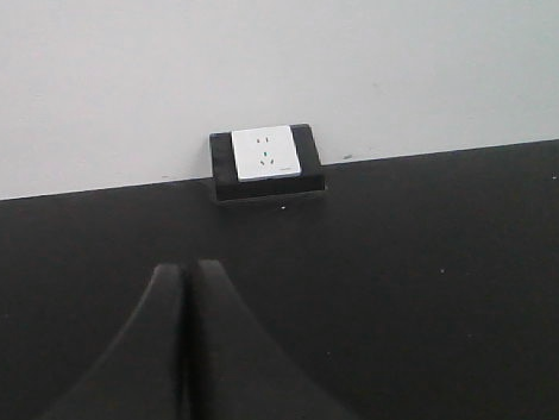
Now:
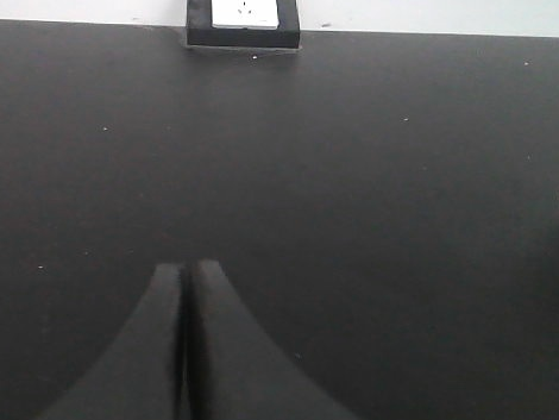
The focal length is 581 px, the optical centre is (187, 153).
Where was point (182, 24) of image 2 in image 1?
[209, 176]
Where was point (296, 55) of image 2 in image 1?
[323, 197]
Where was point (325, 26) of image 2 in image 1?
[346, 158]
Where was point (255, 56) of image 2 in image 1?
[283, 206]
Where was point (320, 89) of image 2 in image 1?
[352, 240]
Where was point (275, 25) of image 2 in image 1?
[298, 171]
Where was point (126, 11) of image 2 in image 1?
[155, 171]
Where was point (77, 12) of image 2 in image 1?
[110, 179]
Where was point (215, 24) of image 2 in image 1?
[241, 178]
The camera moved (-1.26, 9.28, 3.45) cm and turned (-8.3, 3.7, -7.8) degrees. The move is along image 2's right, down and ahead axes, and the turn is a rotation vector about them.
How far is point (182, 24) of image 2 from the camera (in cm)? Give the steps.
In image 1: (209, 176)
Lens distortion: small
With the camera's turn undone = (209, 176) rotated by (8.3, -3.7, 7.8) degrees = (174, 92)
Shift in y = 92 - 24 = 68 px
Pixels from centre = 92 - 153 = -61 px
Depth = (focal length * move down - pixels from centre * move ahead) / shift = (581 * 9.28 - (-61) * 3.45) / 68 = (5391.68 - (-210.45)) / 68 = 5602.13 / 68 = 82.4 cm
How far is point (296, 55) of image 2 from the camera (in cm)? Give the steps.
In image 1: (323, 197)
Lens distortion: small
With the camera's turn undone = (323, 197) rotated by (8.3, -3.7, 7.8) degrees = (282, 128)
Shift in y = 128 - 55 = 73 px
Pixels from centre = 128 - 153 = -25 px
Depth = (focal length * move down - pixels from centre * move ahead) / shift = (581 * 9.28 - (-25) * 3.45) / 73 = (5391.68 - (-86.25)) / 73 = 5477.93 / 73 = 75.0 cm
